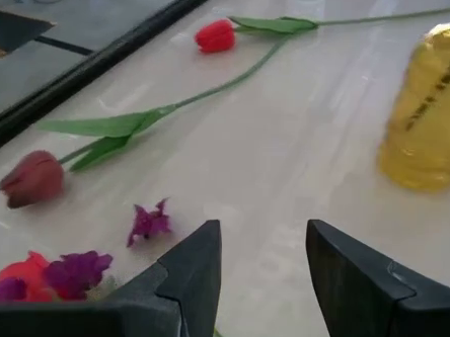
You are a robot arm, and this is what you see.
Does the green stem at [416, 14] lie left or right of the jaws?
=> That's right.
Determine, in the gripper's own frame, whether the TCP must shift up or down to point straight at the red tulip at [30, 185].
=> You'd move down.
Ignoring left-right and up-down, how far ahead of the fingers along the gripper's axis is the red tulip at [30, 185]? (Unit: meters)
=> Approximately 0.130 meters.
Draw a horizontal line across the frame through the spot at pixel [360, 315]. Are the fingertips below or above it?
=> The fingertips appear above the spot at pixel [360, 315] in the frame.
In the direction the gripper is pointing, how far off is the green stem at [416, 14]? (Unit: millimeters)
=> 367 millimeters from the fingertips.
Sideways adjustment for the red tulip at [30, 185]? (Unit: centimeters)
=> My estimate is 16.1 centimeters to the left.
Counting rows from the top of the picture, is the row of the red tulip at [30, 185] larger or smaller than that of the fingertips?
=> The row number is smaller for the red tulip at [30, 185].
